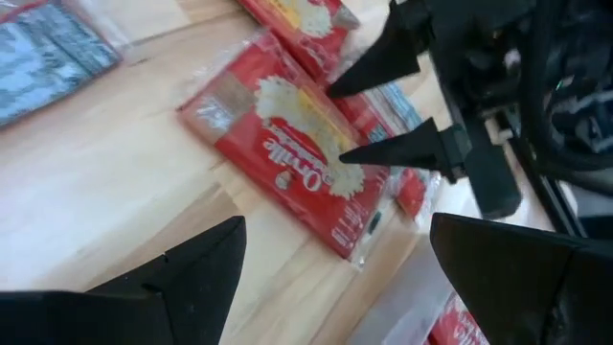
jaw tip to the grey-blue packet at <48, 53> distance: 18 centimetres
